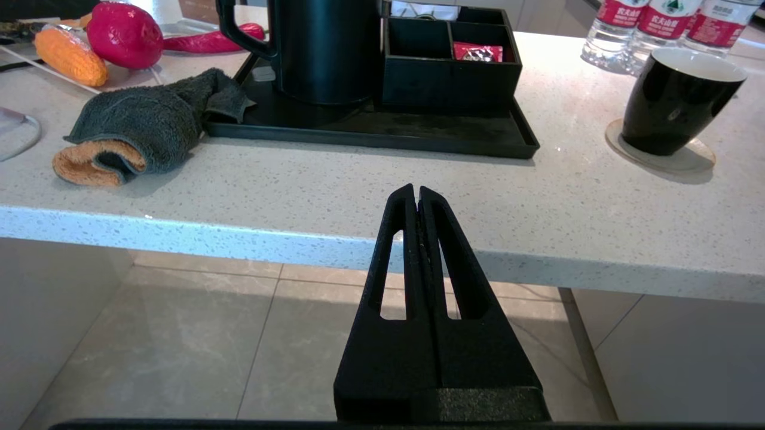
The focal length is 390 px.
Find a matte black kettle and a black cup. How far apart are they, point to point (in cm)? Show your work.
Matte black kettle: at (326, 48), depth ≈ 42.6 cm
Black cup: at (675, 98), depth ≈ 39.9 cm
Gap across the image ≈ 37.0 cm
Depth gap = 42.6 − 39.9 = 2.7 cm
Distance = √(gap across the image² + depth gap²) = √(37.0² + 2.7²) = 37.1 cm
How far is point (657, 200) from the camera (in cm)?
38.9
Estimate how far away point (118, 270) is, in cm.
129.0
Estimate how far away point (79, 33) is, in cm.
45.8
